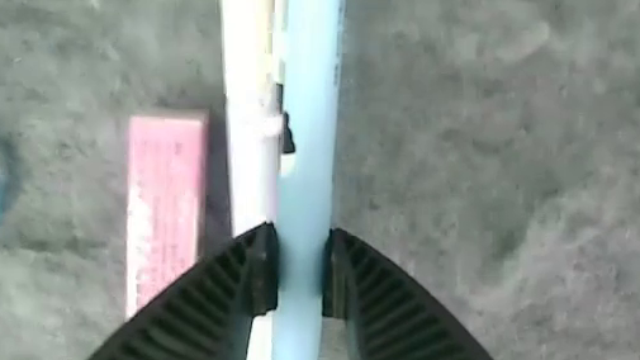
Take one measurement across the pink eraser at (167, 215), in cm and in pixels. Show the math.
Real span ≈ 1.8 cm
Edges: (126, 214), (202, 216)
Span in pixels = √((202 − 126)² + (216 − 214)²) = 76 px
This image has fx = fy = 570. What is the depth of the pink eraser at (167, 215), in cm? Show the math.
Distance from the camera = focal length × real span / span in pixels = 570 × 1.8 / 76 = 13.5 cm
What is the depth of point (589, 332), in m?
0.153
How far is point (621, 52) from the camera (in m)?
0.137
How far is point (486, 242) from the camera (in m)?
0.148
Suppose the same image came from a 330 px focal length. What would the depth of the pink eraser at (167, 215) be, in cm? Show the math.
Distance from the camera = focal length × real span / span in pixels = 330 × 1.8 / 76 = 7.8 cm
